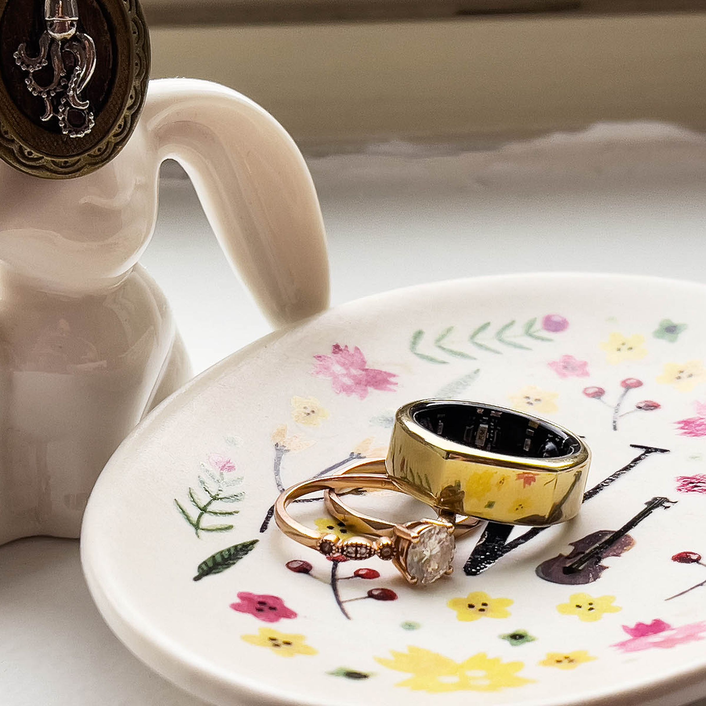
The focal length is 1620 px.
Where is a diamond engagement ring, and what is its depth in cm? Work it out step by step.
Location: (394, 545)
Endpoints: (277, 498), (452, 559)
Size in the image = √((452 - 277)² + (559 - 498)²) = 185 px
Real size ≈ 2.1 cm
Distance from the camera = focal length × real size / size in the image = 1620 × 2.1 / 185 = 18.4 cm
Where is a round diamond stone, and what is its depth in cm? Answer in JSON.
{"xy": [431, 555], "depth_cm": 18.1}
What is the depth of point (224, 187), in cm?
22.0
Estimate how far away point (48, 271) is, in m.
0.191
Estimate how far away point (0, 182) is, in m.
0.185
